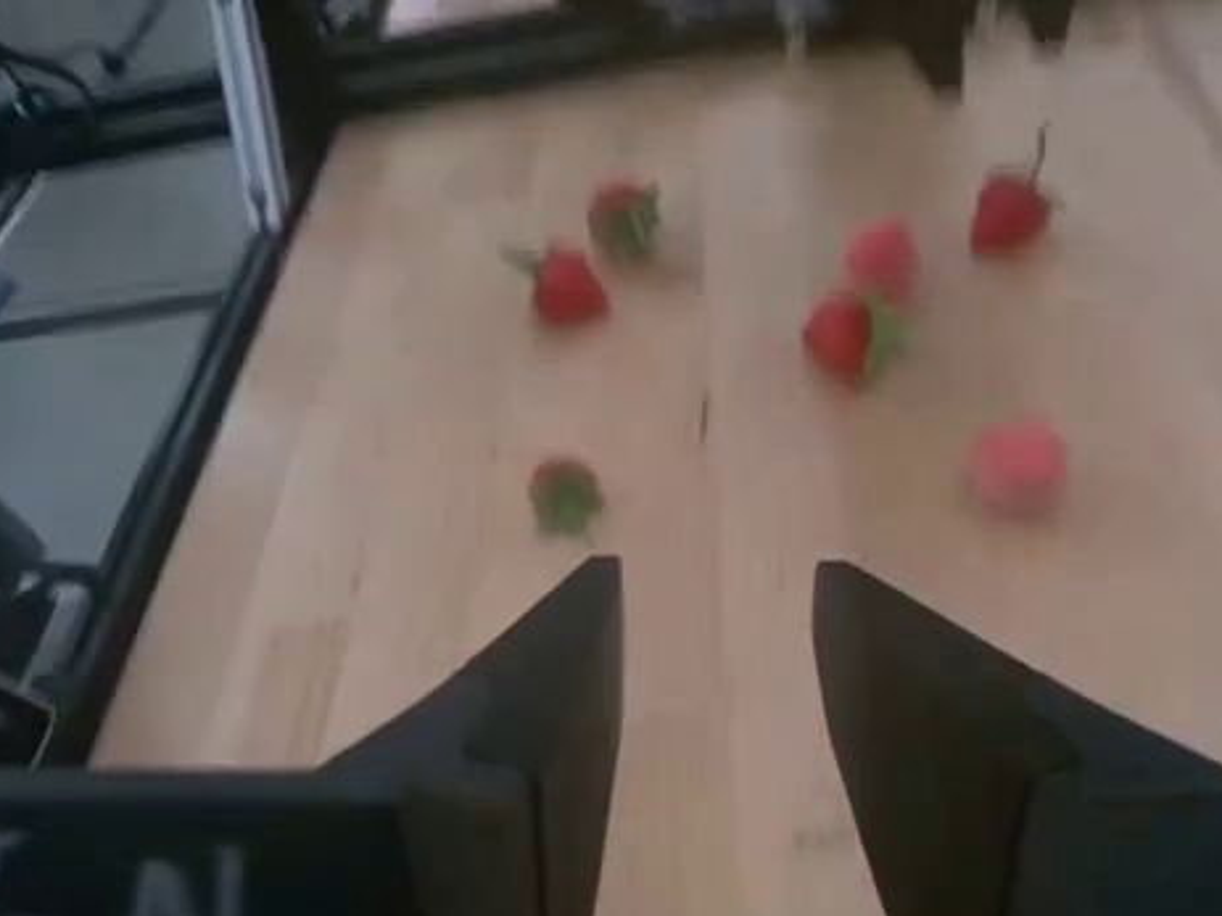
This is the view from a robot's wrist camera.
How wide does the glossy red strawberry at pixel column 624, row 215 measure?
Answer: The glossy red strawberry at pixel column 624, row 215: about 0.034m.
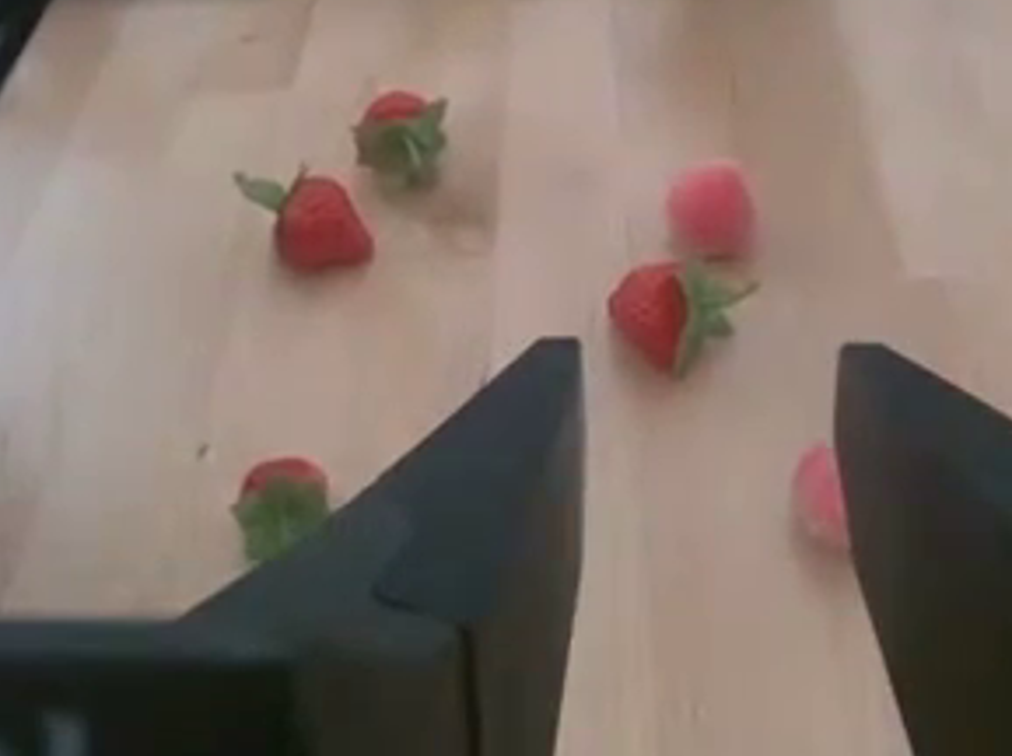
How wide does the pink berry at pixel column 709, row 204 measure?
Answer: The pink berry at pixel column 709, row 204: about 0.030m.
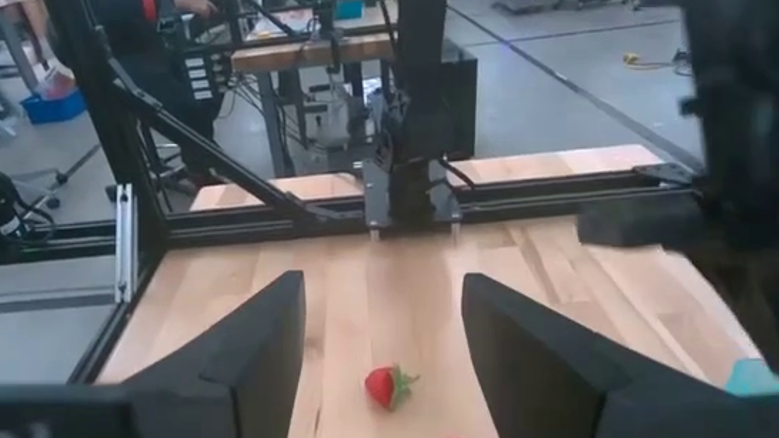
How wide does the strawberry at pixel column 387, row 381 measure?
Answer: The strawberry at pixel column 387, row 381: about 0.040m.
